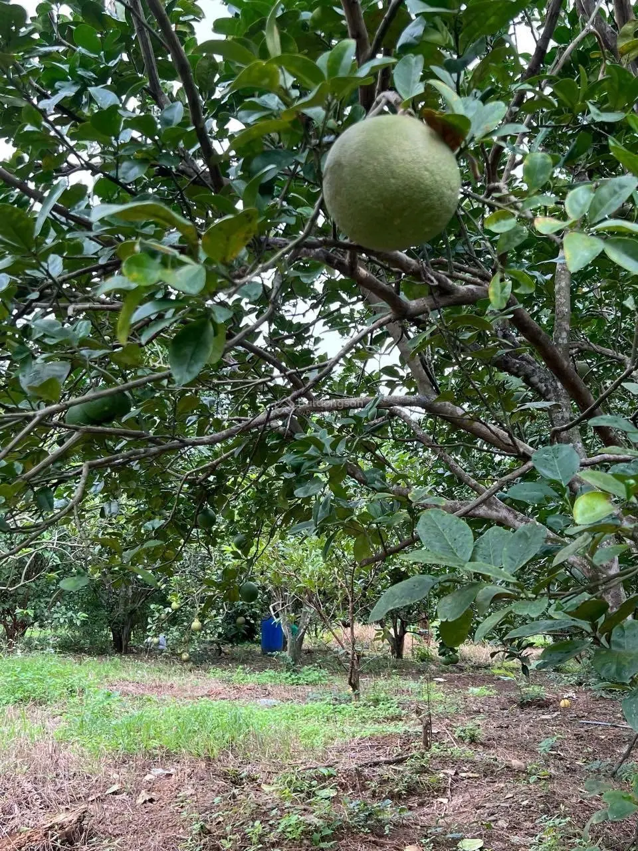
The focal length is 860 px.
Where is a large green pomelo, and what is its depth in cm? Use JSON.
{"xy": [391, 183], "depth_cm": 91.6}
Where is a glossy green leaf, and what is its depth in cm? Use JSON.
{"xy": [403, 596], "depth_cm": 95.5}
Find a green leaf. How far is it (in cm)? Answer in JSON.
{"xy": [149, 215], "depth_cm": 75.9}
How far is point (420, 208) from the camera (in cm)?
93.8
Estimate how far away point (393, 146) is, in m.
0.913
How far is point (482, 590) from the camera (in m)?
0.955
